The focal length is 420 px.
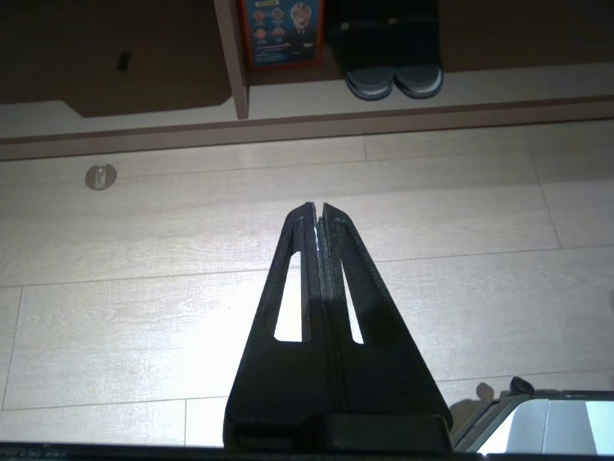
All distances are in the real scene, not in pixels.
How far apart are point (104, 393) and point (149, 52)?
1.972ft

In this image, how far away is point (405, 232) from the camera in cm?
73.0

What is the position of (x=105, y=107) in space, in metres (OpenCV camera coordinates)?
(-0.359, -0.220, 0.721)

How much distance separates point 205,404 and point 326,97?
546 mm

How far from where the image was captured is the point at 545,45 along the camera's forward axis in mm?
792

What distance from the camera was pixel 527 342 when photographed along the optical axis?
67.0 centimetres

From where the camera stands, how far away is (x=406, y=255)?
0.715 m

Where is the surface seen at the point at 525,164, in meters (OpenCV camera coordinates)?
(0.398, -0.120, 0.786)

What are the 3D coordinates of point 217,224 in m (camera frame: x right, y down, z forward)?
(-0.158, -0.011, 0.726)

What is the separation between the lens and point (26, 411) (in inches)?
23.68

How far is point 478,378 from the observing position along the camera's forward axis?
0.644 meters

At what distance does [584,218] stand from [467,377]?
1.170 feet

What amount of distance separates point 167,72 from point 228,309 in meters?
0.443

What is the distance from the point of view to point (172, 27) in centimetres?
78.6

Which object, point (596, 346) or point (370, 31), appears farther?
point (370, 31)

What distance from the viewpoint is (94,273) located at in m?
0.685

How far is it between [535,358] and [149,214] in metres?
0.675

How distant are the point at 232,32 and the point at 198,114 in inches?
7.83

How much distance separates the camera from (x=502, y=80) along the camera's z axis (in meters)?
0.762

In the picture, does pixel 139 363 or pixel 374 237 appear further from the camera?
pixel 374 237
